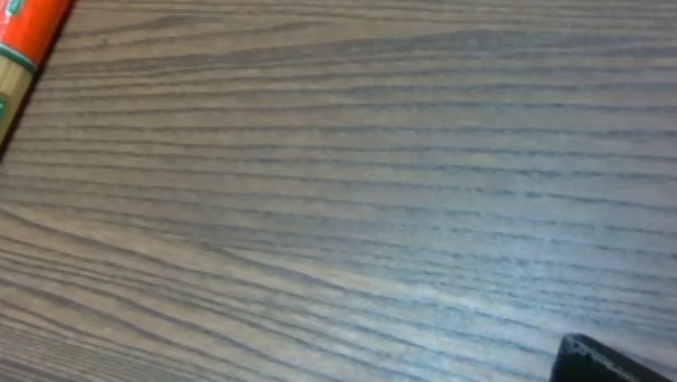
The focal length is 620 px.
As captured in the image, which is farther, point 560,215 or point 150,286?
point 150,286

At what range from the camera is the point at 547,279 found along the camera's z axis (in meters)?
0.26

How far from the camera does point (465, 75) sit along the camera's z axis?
0.29 meters

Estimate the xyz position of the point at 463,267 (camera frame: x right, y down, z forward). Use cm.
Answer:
(4.9, 3.0, 26.4)

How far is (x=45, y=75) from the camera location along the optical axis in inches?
13.20

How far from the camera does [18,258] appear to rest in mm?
302

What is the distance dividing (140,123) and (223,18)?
0.236 ft

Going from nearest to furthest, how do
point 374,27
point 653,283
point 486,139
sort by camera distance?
1. point 653,283
2. point 486,139
3. point 374,27

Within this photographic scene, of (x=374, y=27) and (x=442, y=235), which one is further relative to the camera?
(x=374, y=27)

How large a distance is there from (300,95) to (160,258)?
10.3 cm

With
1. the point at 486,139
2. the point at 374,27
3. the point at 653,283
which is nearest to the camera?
the point at 653,283

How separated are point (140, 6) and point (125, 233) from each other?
0.438 ft

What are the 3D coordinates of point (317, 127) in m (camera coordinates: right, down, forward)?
(-0.011, -0.030, 0.294)

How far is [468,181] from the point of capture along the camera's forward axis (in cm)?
27.4

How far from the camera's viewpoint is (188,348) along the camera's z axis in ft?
0.90

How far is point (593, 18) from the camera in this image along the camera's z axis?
28.6 cm

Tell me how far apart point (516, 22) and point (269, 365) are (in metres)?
0.19

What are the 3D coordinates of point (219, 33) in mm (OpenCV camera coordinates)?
(-63, -84, 321)

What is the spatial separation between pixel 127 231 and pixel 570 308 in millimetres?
195

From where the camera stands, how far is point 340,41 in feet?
1.00

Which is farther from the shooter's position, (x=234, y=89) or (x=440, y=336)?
(x=234, y=89)

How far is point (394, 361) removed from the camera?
257 mm

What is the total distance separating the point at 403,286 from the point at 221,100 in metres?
0.13
